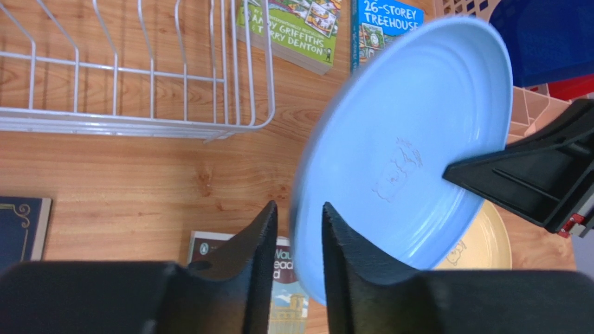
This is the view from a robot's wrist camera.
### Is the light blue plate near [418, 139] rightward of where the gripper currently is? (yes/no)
yes

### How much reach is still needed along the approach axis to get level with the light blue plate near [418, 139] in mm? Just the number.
79

